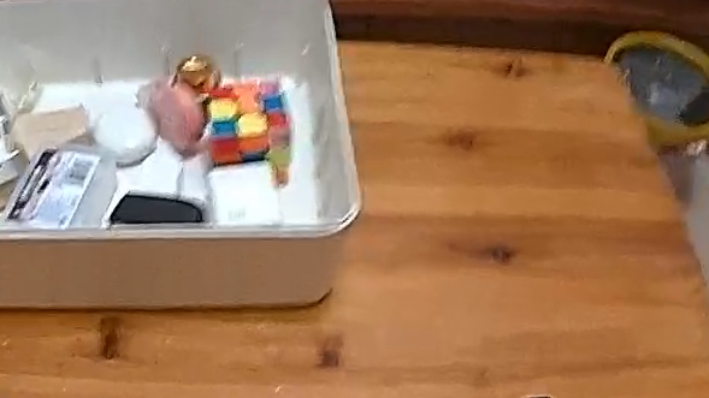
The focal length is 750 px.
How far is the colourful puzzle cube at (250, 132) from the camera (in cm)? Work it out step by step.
Physical size: about 5.5 cm
Endpoints: (207, 132), (290, 132)
Size in the image = 290 - 207 = 83 px
Depth = focal length * physical size / size in the image = 750 * 5.5 / 83 = 49.7 cm
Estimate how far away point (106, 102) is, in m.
0.586
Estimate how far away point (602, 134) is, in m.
0.575
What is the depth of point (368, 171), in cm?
54.1
